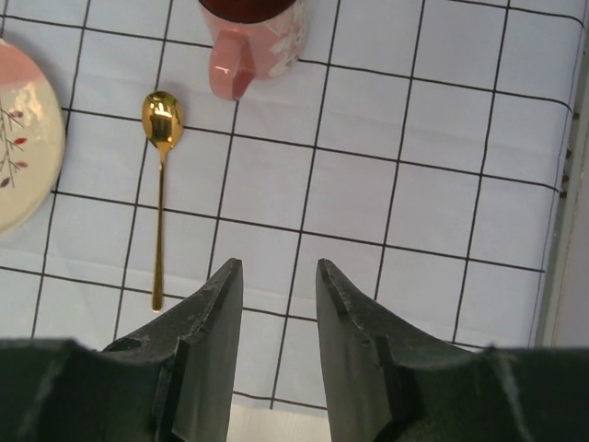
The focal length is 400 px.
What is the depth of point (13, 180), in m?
0.38
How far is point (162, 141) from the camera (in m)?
0.38
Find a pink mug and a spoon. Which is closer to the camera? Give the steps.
Pink mug: at (257, 27), depth ≈ 27.5 cm
Spoon: at (162, 110), depth ≈ 36.4 cm
Depths: 27.5 < 36.4
Closer: pink mug
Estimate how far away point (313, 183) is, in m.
0.39
